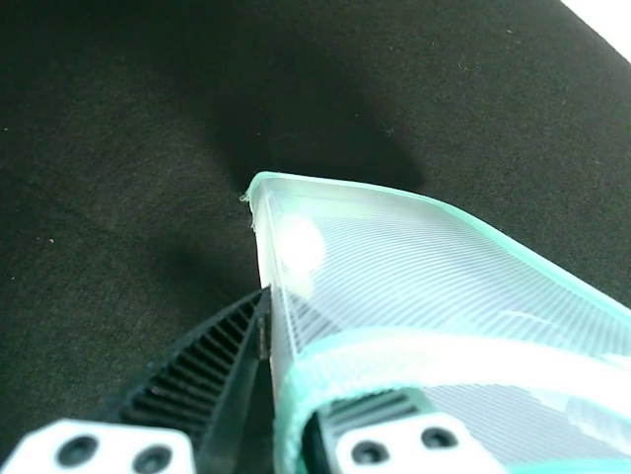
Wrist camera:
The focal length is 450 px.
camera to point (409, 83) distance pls 9.0 in
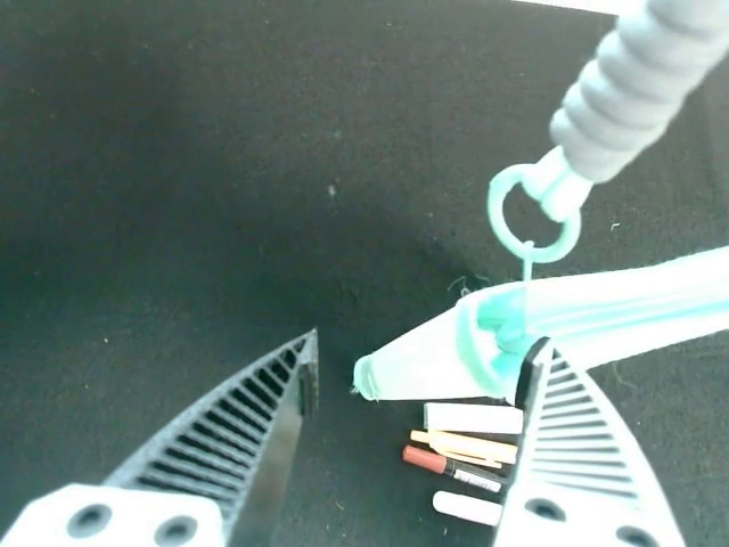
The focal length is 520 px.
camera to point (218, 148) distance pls 13.0 in
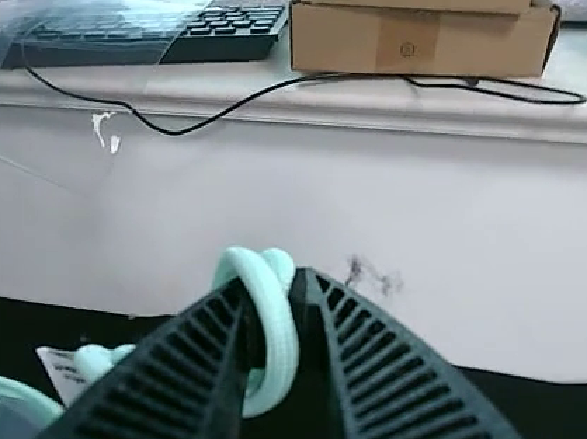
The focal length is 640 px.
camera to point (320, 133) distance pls 18.0 in
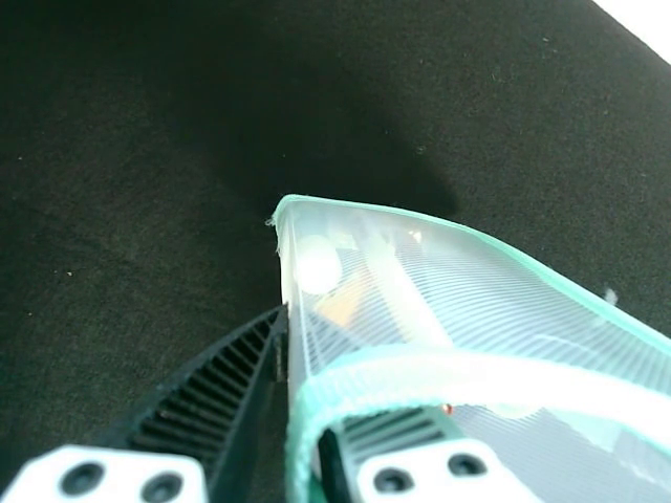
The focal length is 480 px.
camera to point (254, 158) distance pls 8.8 in
